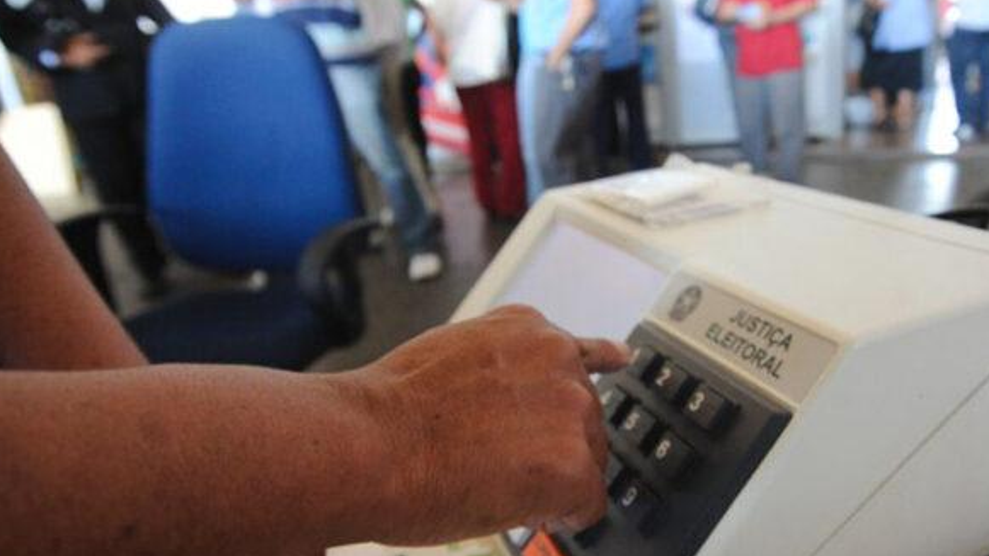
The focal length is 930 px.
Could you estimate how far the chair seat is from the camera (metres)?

Its depth is about 1.99 metres.

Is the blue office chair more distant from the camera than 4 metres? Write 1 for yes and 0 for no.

0

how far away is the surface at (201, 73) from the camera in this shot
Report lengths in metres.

Maybe 2.15 metres.

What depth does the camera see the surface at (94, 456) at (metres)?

Roughly 0.66 metres.

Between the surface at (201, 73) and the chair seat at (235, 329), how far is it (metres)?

It comes to 0.62 metres.

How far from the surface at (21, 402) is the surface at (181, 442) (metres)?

Best guess: 0.11 metres.

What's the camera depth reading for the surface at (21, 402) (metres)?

0.66 metres from the camera.

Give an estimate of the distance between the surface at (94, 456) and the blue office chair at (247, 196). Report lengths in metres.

Around 1.64 metres, point to point.

